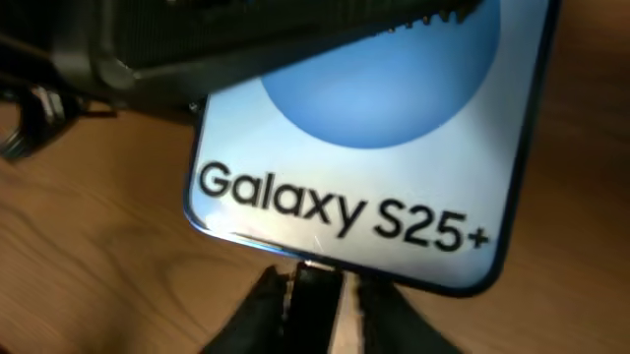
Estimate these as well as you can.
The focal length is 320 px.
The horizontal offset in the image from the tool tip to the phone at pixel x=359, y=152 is 1.1 centimeters to the right.
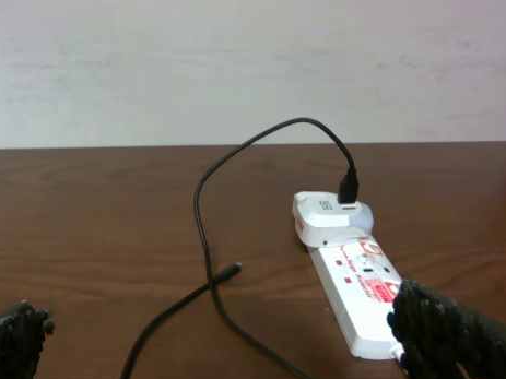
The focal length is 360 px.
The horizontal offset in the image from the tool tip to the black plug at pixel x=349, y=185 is 13.7 centimeters to the right.
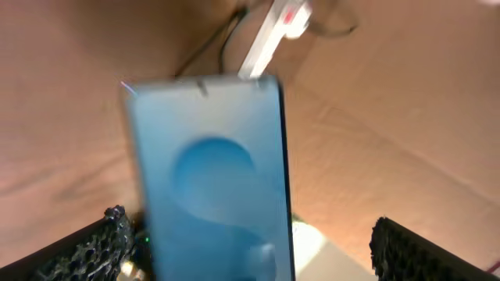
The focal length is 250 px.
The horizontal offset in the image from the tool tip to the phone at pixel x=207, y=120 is 2.0 centimeters to the left.
